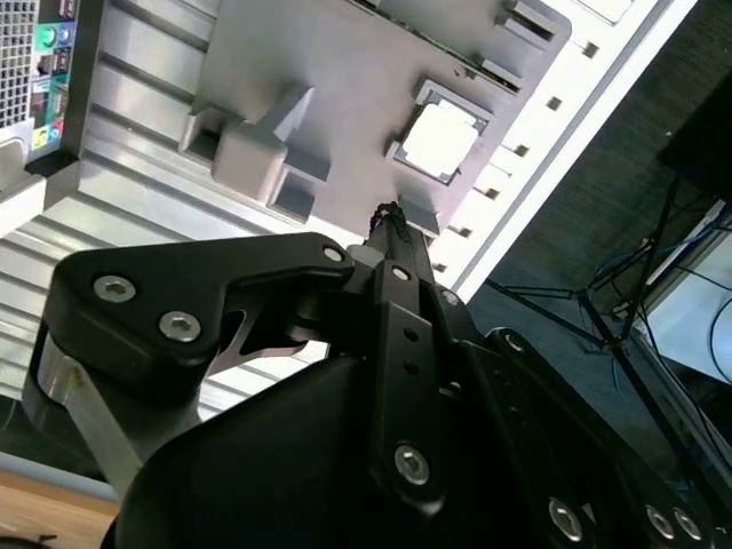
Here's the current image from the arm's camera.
[request] Checking: how far is the spot at [628, 275] from my camera right now (mm)? Number only.
[reply] 1259
[request] Checking: how far is the spot at [472, 180] from my camera right now (mm)? Number only.
[reply] 354
[request] Checking: how far is the spot at [508, 122] from my camera right now (mm)? Number only.
[reply] 330
[request] Checking: how far is the spot at [483, 198] from my camera right now (mm)? Number only.
[reply] 368
